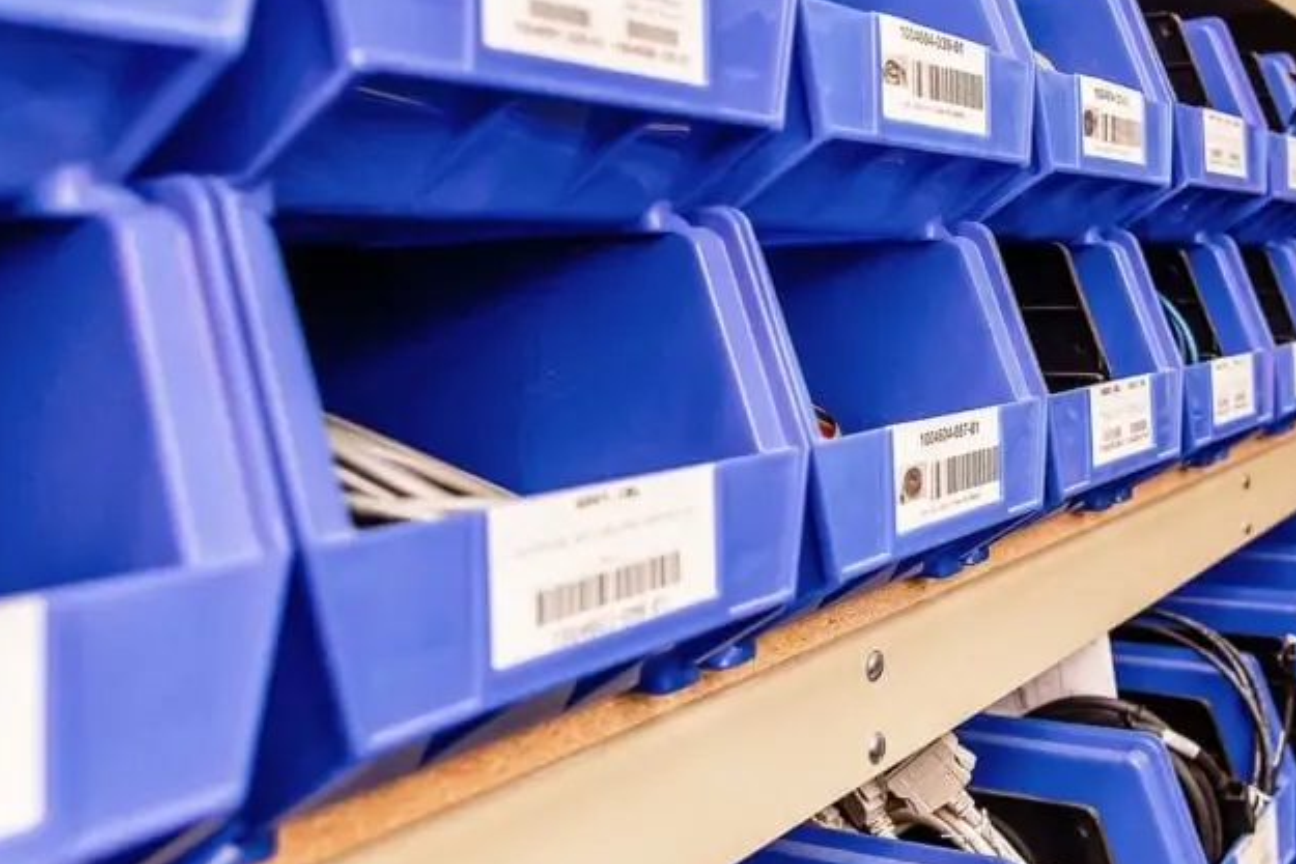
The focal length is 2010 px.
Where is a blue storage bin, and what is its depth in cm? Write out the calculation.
Position in the image: (527, 434)
Edge pixels: (183, 860), (751, 276)
Size in pixels = √((751 − 183)² + (860 − 276)²) = 815 px
Actual size ≈ 26.0 cm
Depth = focal length × actual size ÷ size in pixels = 2010 × 26.0 ÷ 815 = 64.1 cm
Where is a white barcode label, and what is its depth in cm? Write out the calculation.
Position in the image: (598, 560)
Edge pixels: (490, 603), (716, 512)
Size in pixels = √((716 − 490)² + (603 − 512)²) = 244 px
Actual size ≈ 7.4 cm
Depth = focal length × actual size ÷ size in pixels = 2010 × 7.4 ÷ 244 = 61.0 cm
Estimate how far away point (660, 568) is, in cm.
62.4
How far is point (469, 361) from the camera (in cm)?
69.9
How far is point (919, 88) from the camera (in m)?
0.732
